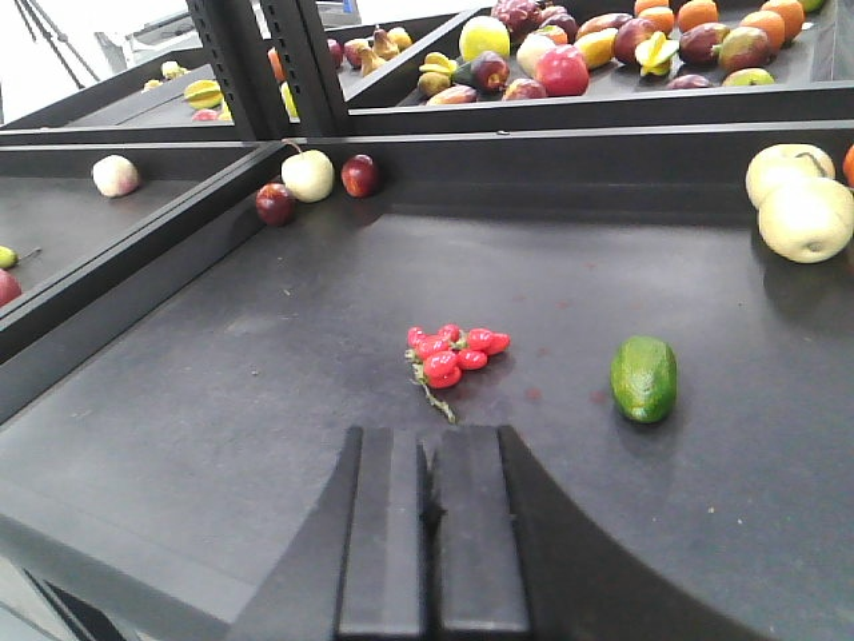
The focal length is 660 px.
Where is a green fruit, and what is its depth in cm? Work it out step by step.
Location: (645, 359)
Edges: (611, 379), (675, 379)
Size in the image = 675 − 611 = 64 px
Actual size ≈ 4.7 cm
Depth = focal length × actual size ÷ size in the image = 660 × 4.7 ÷ 64 = 48.5 cm
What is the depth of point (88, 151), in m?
1.403
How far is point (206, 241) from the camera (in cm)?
95.1
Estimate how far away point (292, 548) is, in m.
0.089
